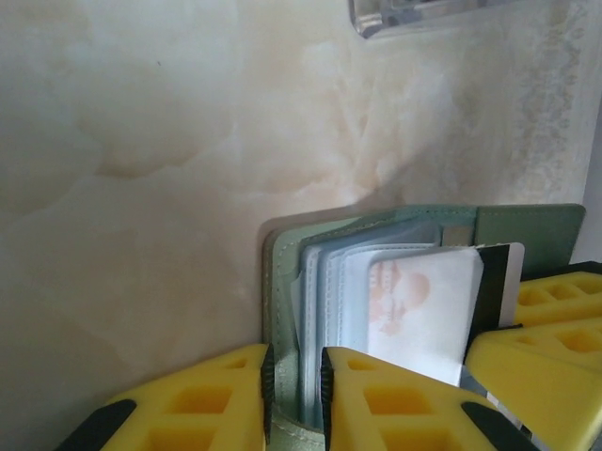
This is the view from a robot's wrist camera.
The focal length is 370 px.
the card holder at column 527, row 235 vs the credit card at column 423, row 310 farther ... card holder
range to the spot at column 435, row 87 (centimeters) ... 14.2
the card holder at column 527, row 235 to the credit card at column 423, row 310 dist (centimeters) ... 6.4
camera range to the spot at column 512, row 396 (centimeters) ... 11.7
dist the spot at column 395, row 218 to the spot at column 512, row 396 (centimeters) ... 6.8
